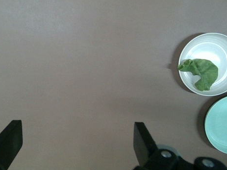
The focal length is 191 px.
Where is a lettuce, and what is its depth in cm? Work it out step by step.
Pixel: (201, 72)
Edges: (189, 59), (212, 84)
Apparent size = √((212 - 189)² + (84 - 59)²) = 34 px
True size ≈ 10.8 cm
Depth = focal length × true size / apparent size = 191 × 10.8 / 34 = 60.7 cm
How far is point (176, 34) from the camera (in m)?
0.604
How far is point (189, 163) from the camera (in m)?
0.105
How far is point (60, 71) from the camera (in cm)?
62.6
